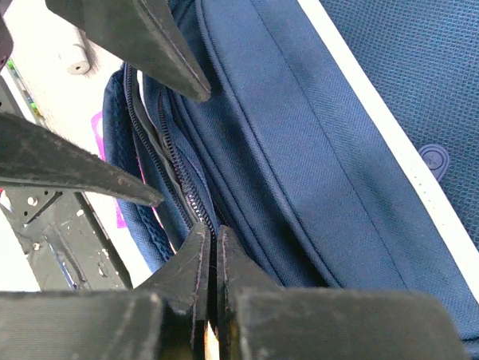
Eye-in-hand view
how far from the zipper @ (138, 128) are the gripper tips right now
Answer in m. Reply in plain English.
The Euclidean distance from the gripper fingertips to the zipper @ (138, 128) is 0.080 m.
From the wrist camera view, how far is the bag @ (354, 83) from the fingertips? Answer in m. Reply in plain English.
The distance separating the bag from the fingertips is 0.094 m.
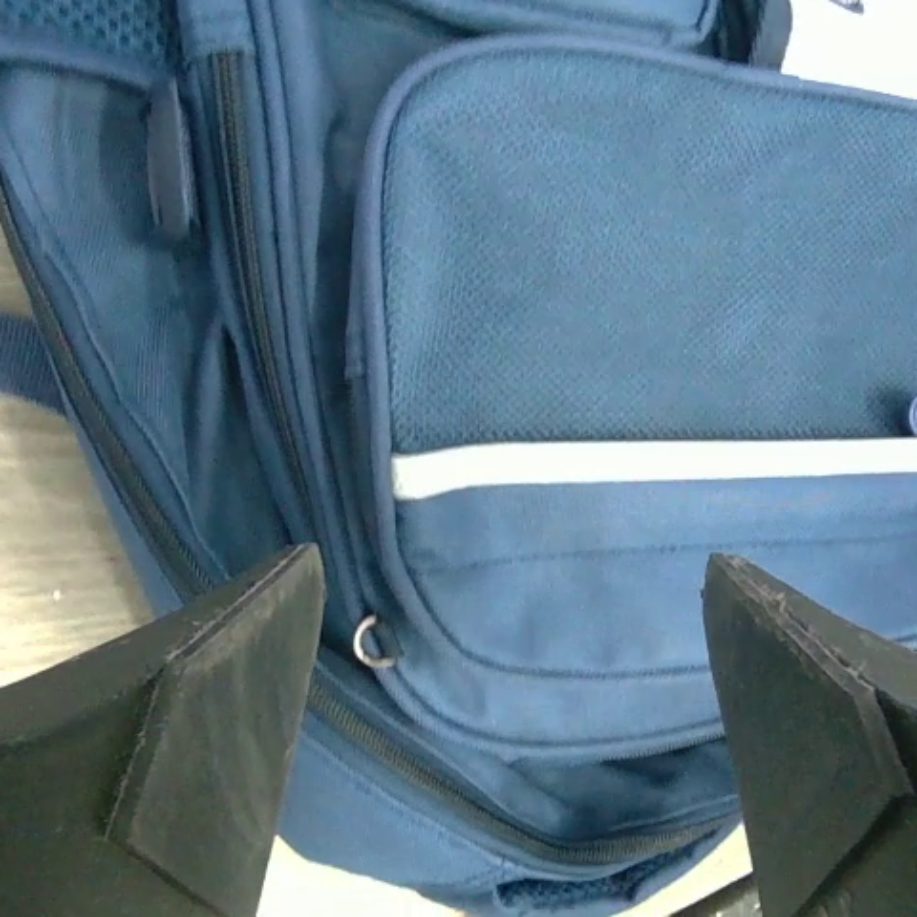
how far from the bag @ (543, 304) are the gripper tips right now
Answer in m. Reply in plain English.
The Euclidean distance from the gripper fingertips to the bag @ (543, 304) is 0.067 m.
